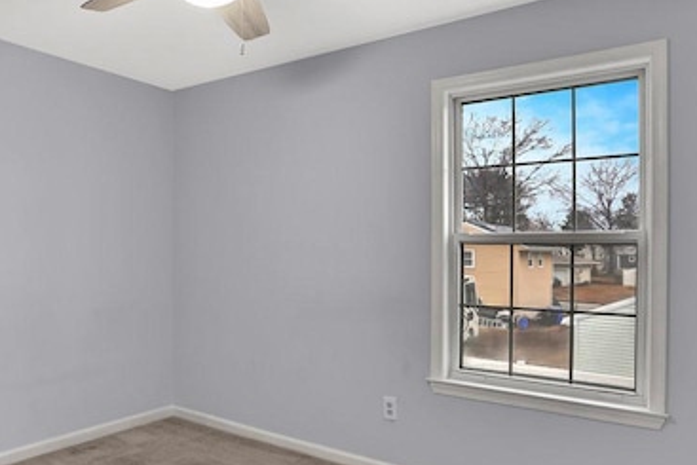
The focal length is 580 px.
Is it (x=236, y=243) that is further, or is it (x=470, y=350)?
(x=236, y=243)

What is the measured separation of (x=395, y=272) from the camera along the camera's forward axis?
336 centimetres

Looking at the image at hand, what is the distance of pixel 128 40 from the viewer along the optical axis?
3.25 metres

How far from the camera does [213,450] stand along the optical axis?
3555 mm

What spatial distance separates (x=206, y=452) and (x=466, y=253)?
1991mm

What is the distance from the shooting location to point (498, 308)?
3.18 meters

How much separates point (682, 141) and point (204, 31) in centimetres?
235

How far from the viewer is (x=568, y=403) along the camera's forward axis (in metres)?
2.88

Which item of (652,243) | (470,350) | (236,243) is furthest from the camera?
(236,243)

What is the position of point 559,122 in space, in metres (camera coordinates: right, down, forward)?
(1.00, -0.53, 3.07)

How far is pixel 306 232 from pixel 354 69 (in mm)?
1018

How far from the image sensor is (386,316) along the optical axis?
3.38m

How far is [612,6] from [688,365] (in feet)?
5.25

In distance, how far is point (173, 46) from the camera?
337 cm

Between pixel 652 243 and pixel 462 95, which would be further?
pixel 462 95

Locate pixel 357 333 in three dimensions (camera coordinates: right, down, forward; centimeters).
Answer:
(4, 60, 347)

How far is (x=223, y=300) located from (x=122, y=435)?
1.15 metres

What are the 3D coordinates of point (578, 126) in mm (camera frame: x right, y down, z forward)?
(1069, -503, 3020)

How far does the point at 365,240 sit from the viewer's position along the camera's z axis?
136 inches

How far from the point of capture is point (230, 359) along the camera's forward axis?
3.97m

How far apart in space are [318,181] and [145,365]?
1.86m

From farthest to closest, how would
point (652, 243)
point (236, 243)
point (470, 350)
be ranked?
point (236, 243)
point (470, 350)
point (652, 243)
